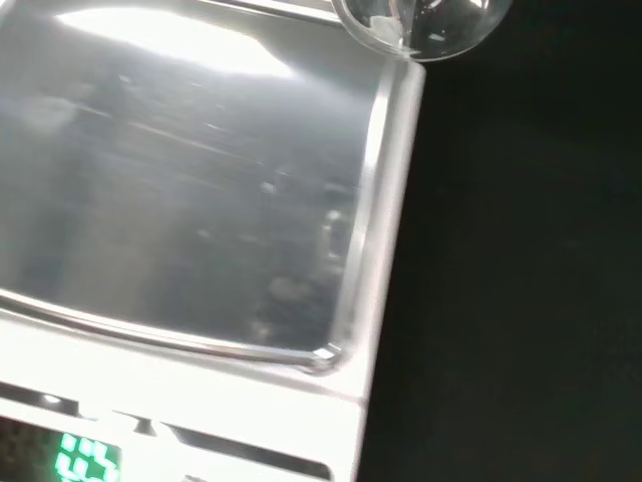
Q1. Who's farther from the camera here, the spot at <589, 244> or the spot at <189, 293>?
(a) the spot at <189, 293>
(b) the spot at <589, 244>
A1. (b)

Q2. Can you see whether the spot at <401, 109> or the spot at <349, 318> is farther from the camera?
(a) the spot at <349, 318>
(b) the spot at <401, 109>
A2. (b)

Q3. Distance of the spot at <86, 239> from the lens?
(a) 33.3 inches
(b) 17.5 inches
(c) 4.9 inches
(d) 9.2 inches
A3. (d)

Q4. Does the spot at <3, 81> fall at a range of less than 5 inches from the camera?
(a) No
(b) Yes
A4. (a)

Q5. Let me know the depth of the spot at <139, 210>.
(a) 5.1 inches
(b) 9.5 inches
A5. (b)

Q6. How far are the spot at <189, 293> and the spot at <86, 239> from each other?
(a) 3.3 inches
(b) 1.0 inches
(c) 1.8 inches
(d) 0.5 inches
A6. (c)

